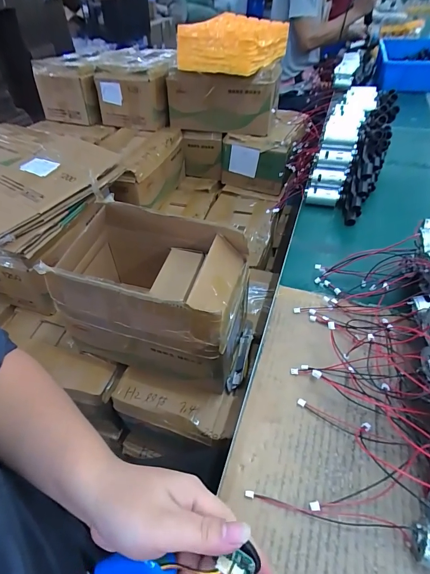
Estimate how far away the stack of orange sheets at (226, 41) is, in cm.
99.0
